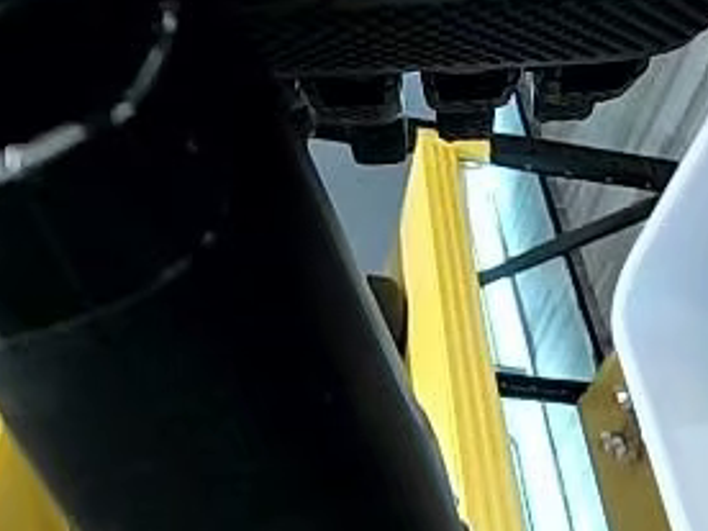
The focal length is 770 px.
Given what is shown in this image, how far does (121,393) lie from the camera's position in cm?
6.3

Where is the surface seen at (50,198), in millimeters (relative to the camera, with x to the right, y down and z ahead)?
(-21, -4, 55)

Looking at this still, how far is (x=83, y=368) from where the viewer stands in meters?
0.062

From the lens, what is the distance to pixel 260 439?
0.219 feet

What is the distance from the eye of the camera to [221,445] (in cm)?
6.6

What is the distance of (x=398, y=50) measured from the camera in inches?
2.82

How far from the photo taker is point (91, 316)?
59mm

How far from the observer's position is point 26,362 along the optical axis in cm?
6.2

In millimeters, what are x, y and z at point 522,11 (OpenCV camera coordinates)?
(13, -19, 62)

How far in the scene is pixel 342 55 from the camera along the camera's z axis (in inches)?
2.83

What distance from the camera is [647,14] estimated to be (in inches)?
2.44
